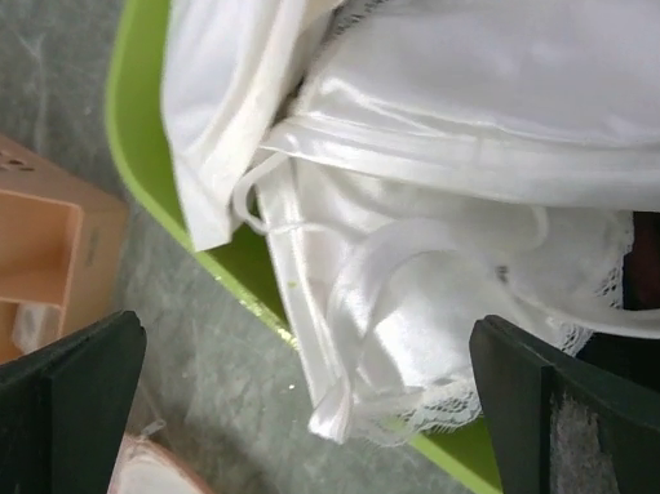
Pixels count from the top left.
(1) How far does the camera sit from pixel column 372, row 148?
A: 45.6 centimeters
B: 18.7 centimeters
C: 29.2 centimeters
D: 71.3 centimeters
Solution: B
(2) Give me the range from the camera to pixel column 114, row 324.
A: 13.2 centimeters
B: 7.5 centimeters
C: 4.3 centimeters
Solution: A
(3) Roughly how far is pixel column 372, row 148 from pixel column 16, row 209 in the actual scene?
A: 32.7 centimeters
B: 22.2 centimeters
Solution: A
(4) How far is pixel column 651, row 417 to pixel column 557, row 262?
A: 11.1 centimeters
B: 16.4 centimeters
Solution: A
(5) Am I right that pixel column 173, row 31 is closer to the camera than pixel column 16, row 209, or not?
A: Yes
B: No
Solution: A
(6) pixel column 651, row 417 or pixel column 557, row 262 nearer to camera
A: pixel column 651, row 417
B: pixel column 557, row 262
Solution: A
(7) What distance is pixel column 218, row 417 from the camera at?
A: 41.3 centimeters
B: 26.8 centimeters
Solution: A
